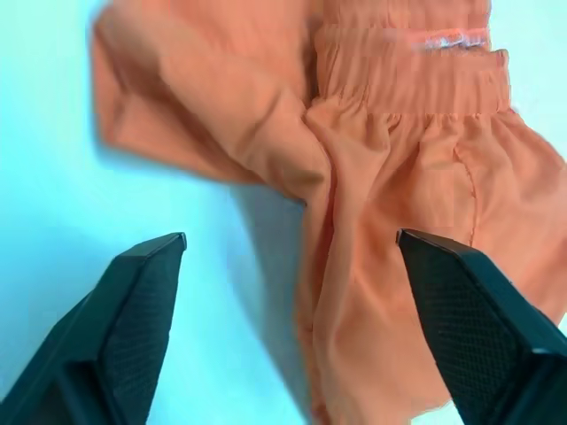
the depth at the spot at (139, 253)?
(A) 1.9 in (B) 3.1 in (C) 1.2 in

(B)

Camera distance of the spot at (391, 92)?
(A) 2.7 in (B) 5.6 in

(B)

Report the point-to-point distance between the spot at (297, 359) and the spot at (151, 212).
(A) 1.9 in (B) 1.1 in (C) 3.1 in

(C)

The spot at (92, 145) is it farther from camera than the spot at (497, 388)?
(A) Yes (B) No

(A)

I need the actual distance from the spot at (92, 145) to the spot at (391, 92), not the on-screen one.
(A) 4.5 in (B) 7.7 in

(A)

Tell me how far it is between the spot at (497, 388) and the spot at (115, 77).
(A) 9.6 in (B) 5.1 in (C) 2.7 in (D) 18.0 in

(B)

